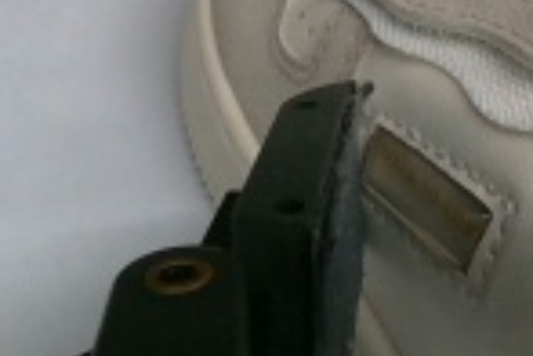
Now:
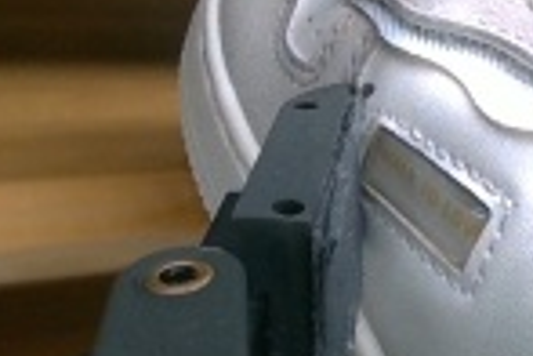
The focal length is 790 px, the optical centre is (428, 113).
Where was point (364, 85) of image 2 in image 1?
moved
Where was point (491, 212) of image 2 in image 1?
moved
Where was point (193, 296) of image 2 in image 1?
on the gripper
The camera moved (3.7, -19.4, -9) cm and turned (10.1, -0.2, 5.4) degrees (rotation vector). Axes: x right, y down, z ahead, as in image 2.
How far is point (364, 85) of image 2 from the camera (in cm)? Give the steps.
Match in image 1: it moved, so can't triangulate
Depth by eye ≈ 10.2 cm
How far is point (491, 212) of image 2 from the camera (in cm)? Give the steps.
Match in image 1: it moved, so can't triangulate
Depth by eye ≈ 8.8 cm
